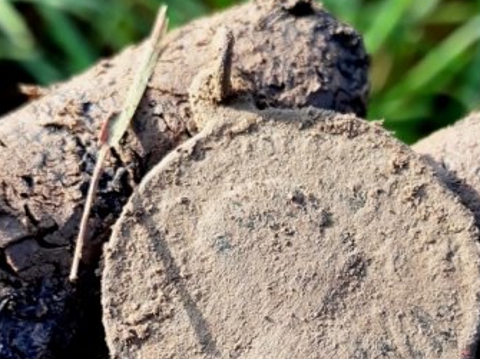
Q1. Range to the dirt-covered coin at (294, 296)?
A1. 4.4 inches

Q2. Please report the distance between the lens and the thin twig at (121, 126).
A2. 4.6 inches

Q3. What's the depth of pixel (343, 100) in this frame?
A3. 4.8 inches

Q4. How far off is pixel (159, 212) from whoever took this picture?
A4. 4.5 inches

Q5. Say the depth of pixel (89, 170).
A5. 4.6 inches

Q6. What is the distance between the camera and pixel (155, 349)?
A6. 4.4 inches

